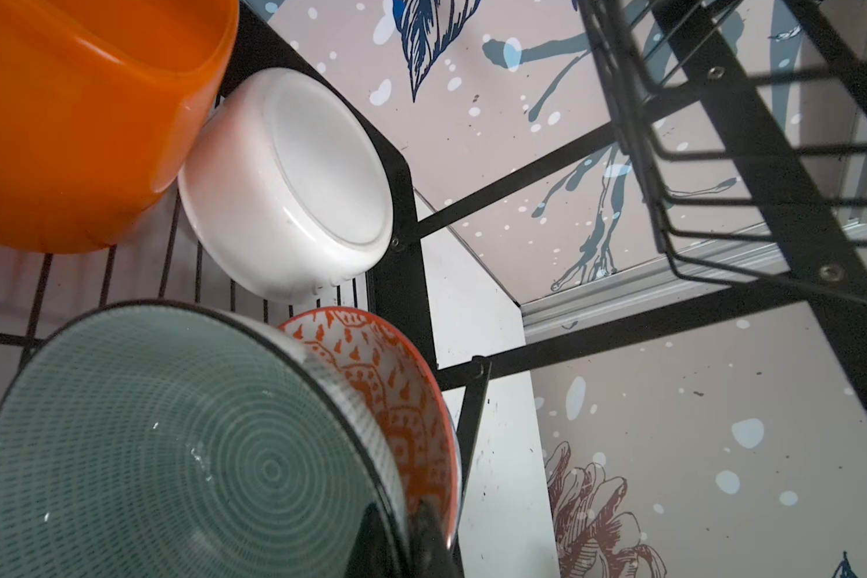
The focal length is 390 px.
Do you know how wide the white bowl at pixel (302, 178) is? ~10.7 centimeters
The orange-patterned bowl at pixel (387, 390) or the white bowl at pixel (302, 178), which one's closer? the orange-patterned bowl
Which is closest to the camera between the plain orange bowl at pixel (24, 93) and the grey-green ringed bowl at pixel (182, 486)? the plain orange bowl
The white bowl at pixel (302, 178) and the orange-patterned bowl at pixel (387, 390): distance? ~9.6 centimeters
